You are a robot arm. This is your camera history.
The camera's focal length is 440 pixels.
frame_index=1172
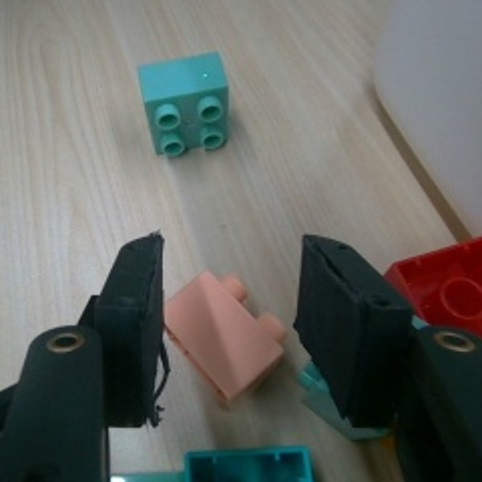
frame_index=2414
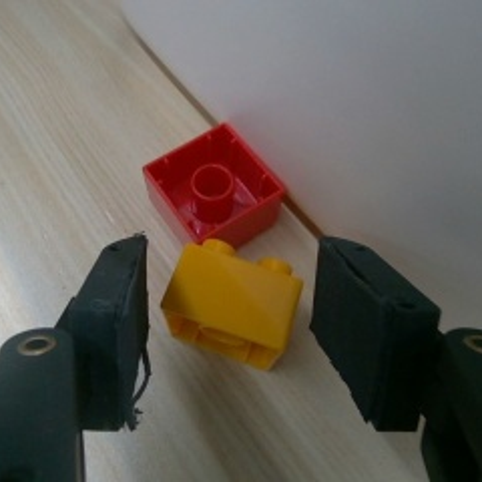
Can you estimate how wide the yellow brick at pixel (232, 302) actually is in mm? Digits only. 31
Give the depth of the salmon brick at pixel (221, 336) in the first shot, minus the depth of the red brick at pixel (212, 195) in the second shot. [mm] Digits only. -22
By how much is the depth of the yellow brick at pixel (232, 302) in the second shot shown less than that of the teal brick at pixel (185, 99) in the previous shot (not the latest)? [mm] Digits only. 52
